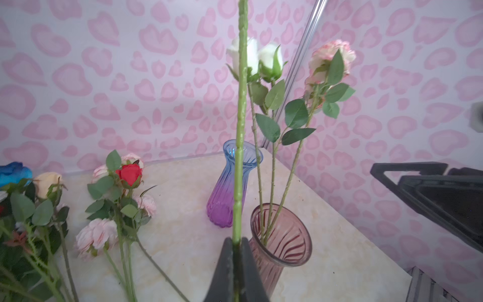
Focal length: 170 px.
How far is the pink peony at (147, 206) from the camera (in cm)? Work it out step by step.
Actual span ≈ 5.1 cm
Endpoints: (142, 196), (152, 215)
Span in pixels = √((152 − 142)² + (215 − 196)²) = 21 px
Distance from the camera = focal length × actual span ÷ span in pixels = 170 × 5.1 ÷ 21 = 41.3 cm
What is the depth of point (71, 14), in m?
0.363
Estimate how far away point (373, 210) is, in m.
0.645
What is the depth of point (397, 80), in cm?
55.8
